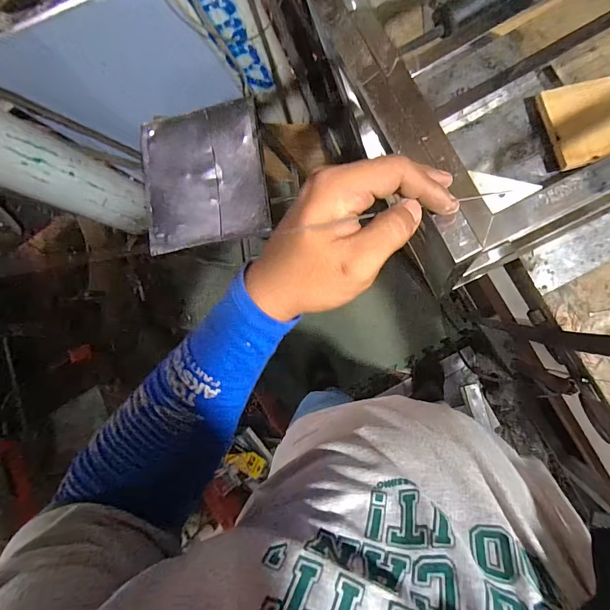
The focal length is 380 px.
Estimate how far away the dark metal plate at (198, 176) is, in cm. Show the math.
Opposite edges: (193, 110), (213, 243)
True span ≈ 35.4 cm
Apparent span = √((213 − 193)² + (243 − 110)²) = 134 px
Depth = focal length × true span / apparent span = 380 × 35.4 / 134 = 100.4 cm
